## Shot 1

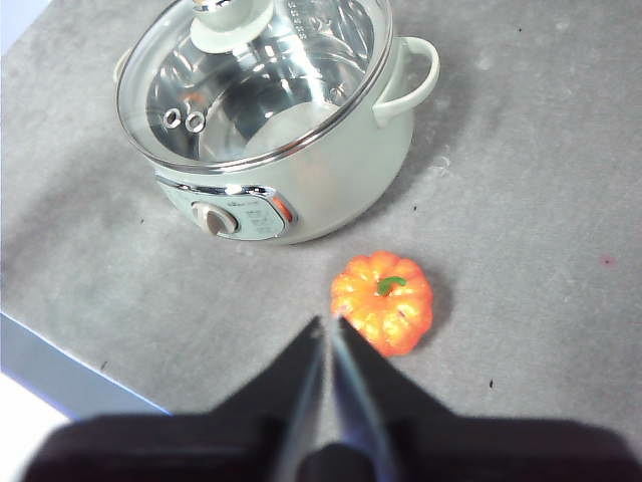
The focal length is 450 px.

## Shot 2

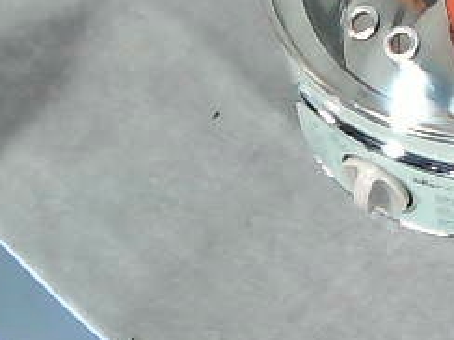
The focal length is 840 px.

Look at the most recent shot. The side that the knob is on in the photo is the right.
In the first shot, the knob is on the left.
